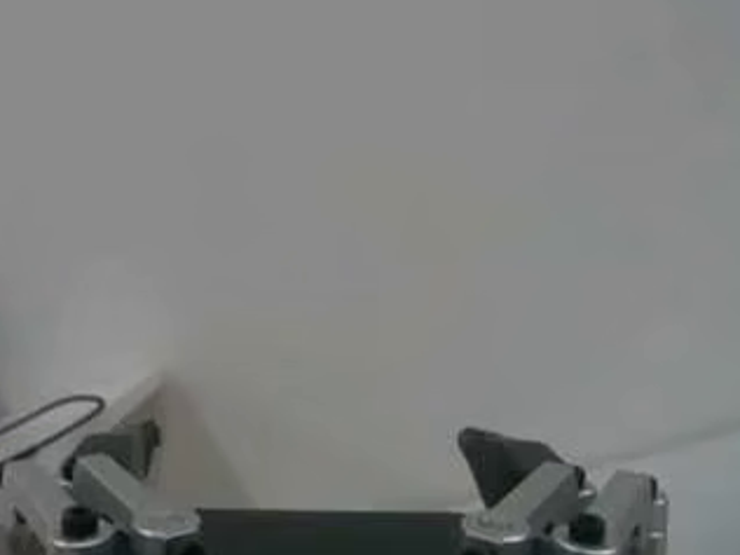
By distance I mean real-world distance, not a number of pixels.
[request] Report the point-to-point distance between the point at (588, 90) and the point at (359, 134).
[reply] ~17.7cm
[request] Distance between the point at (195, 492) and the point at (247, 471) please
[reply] ~5.5cm
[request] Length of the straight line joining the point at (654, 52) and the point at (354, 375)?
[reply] ~34.1cm
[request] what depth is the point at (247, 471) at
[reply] ~68.4cm
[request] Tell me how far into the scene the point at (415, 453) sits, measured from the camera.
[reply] ~66.4cm
